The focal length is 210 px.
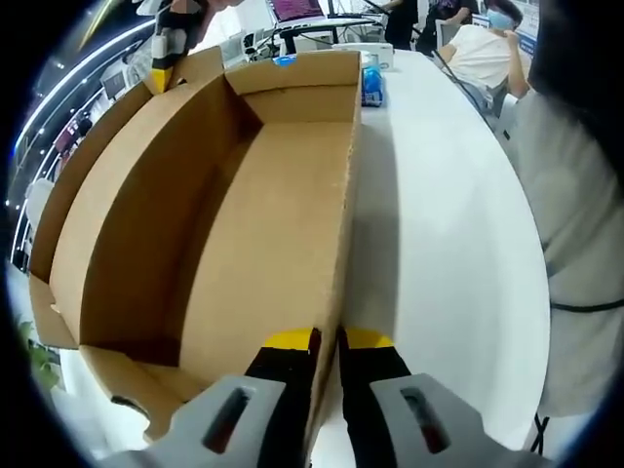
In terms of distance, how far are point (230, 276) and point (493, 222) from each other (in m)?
0.225

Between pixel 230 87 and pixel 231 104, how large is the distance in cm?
2.3

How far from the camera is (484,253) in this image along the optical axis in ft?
0.416

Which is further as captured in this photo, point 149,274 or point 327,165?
point 327,165

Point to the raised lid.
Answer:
[98,186]

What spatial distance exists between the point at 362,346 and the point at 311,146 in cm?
18.2

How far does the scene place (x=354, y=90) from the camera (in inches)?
6.69

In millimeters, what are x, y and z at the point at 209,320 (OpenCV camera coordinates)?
(-87, 62, 130)

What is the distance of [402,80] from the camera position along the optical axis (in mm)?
272

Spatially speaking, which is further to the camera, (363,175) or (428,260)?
(363,175)

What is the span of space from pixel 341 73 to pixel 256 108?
0.108 m

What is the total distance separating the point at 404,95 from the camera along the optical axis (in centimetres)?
24.1

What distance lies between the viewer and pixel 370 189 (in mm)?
167

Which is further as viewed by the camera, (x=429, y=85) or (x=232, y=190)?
(x=429, y=85)

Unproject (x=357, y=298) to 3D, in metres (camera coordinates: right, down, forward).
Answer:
(0.022, 0.040, 0.130)

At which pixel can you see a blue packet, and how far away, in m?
(370,87), 0.201 m

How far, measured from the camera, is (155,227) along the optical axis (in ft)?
0.403

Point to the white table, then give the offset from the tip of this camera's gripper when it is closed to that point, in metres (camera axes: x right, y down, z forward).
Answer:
(439, 224), offset (0.093, -0.061, 0.019)

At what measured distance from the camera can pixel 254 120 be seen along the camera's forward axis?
8.56 inches

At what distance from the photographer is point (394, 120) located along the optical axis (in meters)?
0.210
